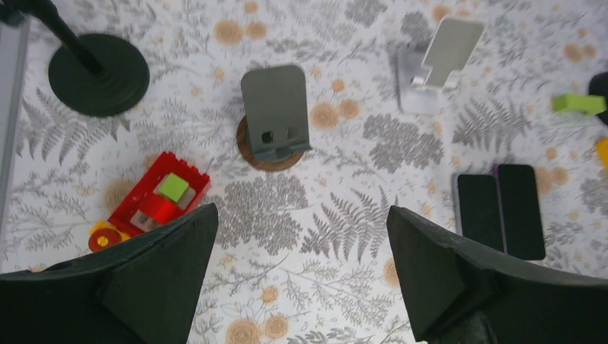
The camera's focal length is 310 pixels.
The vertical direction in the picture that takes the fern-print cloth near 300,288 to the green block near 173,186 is up.
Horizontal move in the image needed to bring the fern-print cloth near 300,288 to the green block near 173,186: left.
